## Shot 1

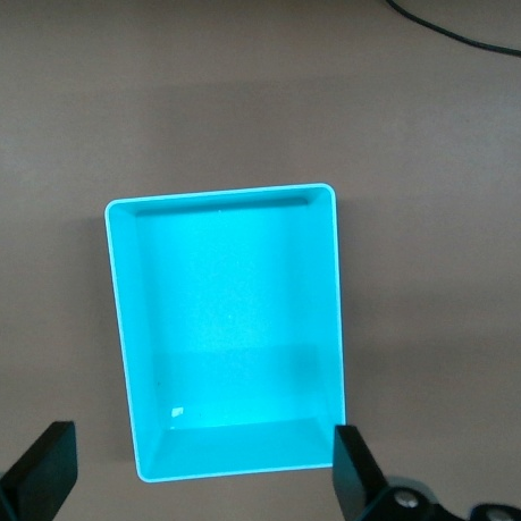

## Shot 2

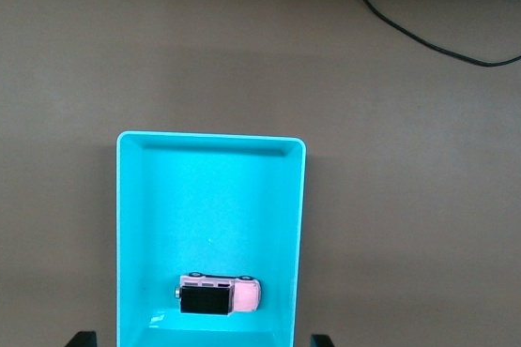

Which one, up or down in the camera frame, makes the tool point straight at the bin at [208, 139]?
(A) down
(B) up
B
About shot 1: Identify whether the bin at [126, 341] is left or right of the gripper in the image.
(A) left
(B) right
A
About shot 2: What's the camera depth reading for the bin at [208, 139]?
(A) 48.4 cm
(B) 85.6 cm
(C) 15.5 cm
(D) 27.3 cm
A
